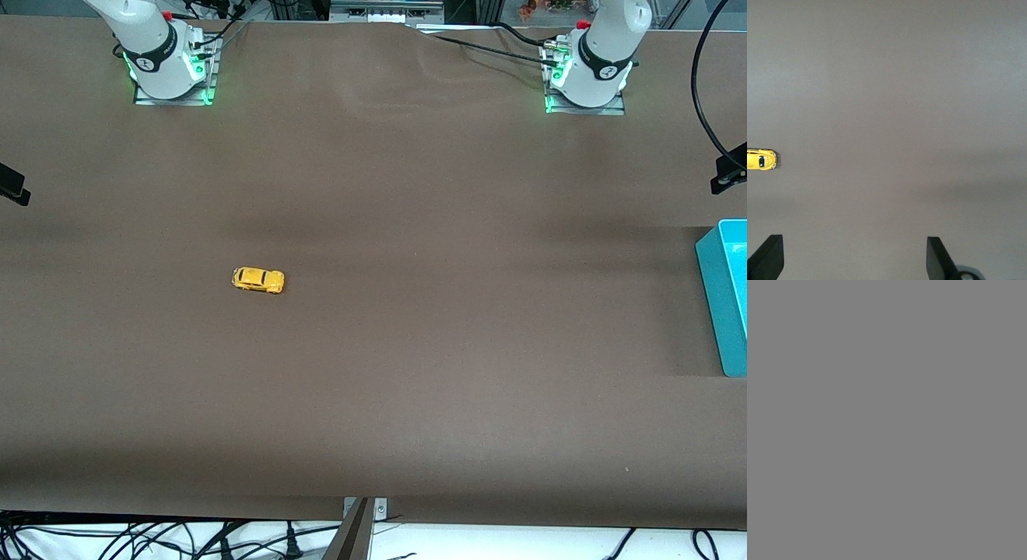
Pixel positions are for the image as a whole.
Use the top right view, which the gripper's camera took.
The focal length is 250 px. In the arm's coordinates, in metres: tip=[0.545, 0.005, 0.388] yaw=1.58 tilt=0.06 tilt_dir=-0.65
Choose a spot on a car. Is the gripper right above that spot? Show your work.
Car: pixel (751, 159)
Going straight down, the gripper lands at: (873, 151)
Error right in the picture ≈ -0.261 m
Error up in the picture ≈ -0.010 m
Picture right, in the arm's axes = (cos(yaw), sin(yaw)) = (cos(1.58), sin(1.58)) = (-0.009, 1.000)
Picture up, in the arm's axes = (-sin(yaw), cos(yaw)) = (-1.000, -0.009)
Move = error right × picture right + error up × picture up = -0.261 × (-0.009, 1.000) + (-0.010) × (-1.000, -0.009) = (0.012, -0.261) m
Goal = tip + move = (0.545, 0.005) + (0.012, -0.261) = (0.557, -0.256) m
Distance to move = √(0.012² + (-0.261)²) = 0.261 m
Lined up (within 0.02 m)? 0.261 ≥ 0.02, so no
